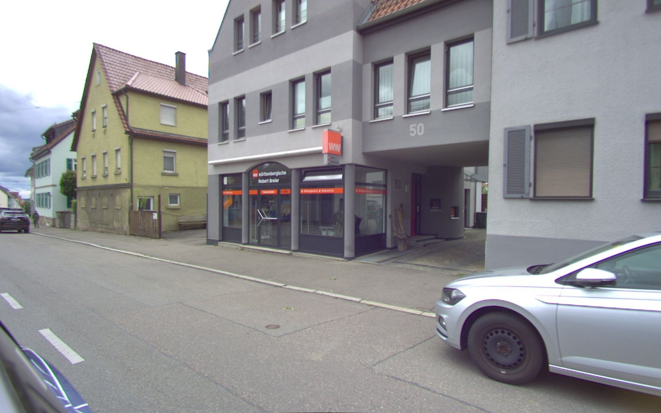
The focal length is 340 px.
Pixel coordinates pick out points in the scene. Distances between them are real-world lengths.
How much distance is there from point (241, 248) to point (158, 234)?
23.4ft

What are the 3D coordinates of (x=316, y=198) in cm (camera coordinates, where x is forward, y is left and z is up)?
(1692, 45, 34)

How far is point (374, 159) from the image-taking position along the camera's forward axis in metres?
10.7

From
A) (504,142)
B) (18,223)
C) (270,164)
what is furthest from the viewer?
(18,223)

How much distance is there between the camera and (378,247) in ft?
36.9

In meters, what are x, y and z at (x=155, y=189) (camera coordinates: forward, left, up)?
(20.99, 10.37, 0.95)

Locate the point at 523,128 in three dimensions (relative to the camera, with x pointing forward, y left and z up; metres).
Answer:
(6.87, -3.96, 1.49)

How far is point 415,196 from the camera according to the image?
44.6 feet

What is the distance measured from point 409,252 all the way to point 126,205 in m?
16.9

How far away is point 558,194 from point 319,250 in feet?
21.2

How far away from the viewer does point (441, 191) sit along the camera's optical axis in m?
13.7

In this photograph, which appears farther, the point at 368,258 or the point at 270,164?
the point at 270,164

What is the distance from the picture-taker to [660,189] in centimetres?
575

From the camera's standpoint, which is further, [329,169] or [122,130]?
[122,130]

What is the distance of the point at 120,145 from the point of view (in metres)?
20.6

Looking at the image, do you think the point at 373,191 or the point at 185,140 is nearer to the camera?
the point at 373,191

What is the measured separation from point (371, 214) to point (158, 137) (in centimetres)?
1461

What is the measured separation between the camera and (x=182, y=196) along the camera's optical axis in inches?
880

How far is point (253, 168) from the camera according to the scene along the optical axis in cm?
1288

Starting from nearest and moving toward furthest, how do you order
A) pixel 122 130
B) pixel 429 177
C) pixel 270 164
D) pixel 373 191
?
pixel 373 191 → pixel 270 164 → pixel 429 177 → pixel 122 130

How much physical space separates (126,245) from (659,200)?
18.1m

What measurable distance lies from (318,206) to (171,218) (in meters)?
10.7

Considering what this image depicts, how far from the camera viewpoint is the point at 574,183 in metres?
6.45
